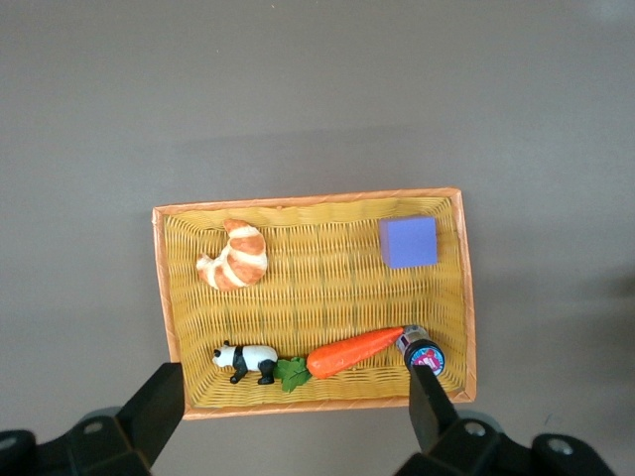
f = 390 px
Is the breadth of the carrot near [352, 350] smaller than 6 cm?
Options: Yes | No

Yes

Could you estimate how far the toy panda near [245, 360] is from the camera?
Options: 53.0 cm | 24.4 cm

53.0 cm

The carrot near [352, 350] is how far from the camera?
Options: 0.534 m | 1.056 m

0.534 m

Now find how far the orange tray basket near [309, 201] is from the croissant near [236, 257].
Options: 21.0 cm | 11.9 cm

11.9 cm

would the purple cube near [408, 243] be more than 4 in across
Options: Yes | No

No

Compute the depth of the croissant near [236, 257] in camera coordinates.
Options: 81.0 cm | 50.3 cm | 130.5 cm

50.3 cm

